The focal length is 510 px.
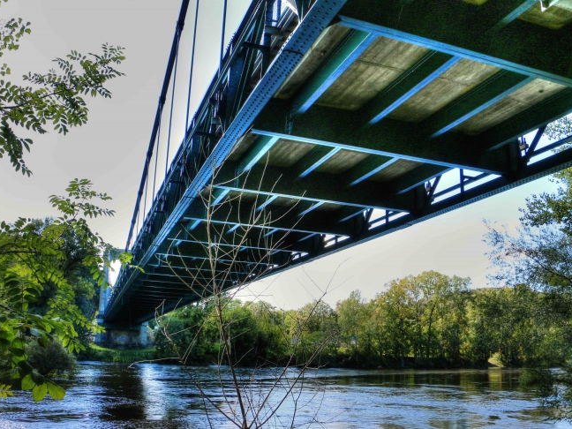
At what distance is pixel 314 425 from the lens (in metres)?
12.4

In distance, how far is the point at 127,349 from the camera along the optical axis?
59660 mm

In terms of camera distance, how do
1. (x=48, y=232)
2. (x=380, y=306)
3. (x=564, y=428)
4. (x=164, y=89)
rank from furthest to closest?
(x=380, y=306)
(x=164, y=89)
(x=564, y=428)
(x=48, y=232)

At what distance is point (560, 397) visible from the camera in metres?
13.6

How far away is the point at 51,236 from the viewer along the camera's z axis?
3.31m

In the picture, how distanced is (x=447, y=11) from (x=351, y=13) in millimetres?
1371

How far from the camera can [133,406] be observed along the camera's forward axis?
53.4ft

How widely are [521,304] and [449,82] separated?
347 inches

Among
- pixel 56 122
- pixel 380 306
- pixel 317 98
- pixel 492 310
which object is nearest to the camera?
pixel 56 122

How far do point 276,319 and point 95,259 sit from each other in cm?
144

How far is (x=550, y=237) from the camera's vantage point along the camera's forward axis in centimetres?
1511

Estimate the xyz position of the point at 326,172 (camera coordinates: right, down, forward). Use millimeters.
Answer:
(1053, -1100, 13309)

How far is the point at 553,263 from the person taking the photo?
47.0ft

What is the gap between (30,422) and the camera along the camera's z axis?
11.8 metres

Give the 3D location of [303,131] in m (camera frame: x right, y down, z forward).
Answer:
(0.32, -1.55, 9.56)

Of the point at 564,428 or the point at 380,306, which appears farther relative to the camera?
the point at 380,306

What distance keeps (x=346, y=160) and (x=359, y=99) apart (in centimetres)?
285

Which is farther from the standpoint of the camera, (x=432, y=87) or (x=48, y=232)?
(x=432, y=87)

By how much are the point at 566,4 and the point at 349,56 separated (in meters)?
2.88

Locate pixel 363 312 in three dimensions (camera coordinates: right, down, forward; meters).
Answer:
(9.96, 12.57, 65.47)

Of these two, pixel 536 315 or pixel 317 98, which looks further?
pixel 536 315

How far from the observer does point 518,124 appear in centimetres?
1008

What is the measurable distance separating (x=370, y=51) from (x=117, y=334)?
61582 mm
